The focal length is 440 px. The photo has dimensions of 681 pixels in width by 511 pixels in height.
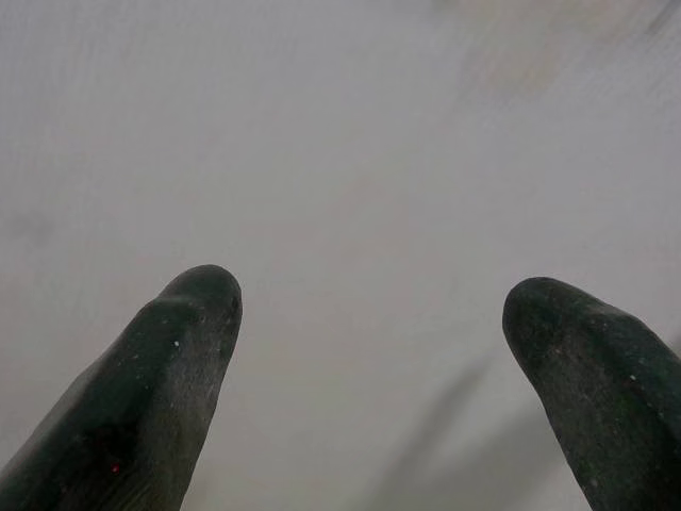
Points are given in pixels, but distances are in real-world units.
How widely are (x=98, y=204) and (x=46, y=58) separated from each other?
0.076 m

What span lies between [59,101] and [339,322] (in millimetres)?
185

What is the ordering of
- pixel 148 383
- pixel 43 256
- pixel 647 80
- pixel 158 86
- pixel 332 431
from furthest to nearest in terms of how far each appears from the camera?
pixel 332 431 > pixel 43 256 > pixel 158 86 > pixel 647 80 > pixel 148 383

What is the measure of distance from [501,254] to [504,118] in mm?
72

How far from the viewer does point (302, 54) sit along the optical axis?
0.172 meters

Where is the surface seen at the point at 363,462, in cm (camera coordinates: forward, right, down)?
(38.3, 1.7, 18.5)

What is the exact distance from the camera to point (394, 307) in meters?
0.256

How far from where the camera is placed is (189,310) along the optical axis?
0.077m

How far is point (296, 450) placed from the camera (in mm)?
384

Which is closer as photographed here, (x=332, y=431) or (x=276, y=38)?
(x=276, y=38)

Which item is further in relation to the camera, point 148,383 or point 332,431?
point 332,431

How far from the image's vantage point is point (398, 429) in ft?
1.116

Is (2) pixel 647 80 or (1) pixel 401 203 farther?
(1) pixel 401 203

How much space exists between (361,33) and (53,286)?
0.251 metres

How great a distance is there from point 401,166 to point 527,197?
0.198ft

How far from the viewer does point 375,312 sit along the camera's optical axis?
0.260 m

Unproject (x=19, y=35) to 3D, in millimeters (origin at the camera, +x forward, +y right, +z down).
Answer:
(179, -134, -90)

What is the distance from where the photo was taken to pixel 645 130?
0.577ft

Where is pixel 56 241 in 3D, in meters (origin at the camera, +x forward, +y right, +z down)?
(0.254, -0.169, -0.007)

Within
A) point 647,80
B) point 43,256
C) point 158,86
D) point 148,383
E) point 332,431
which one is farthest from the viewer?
point 332,431

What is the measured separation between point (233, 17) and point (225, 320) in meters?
0.131

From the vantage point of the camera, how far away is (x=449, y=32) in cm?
16.2

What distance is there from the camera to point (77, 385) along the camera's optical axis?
6.3 centimetres
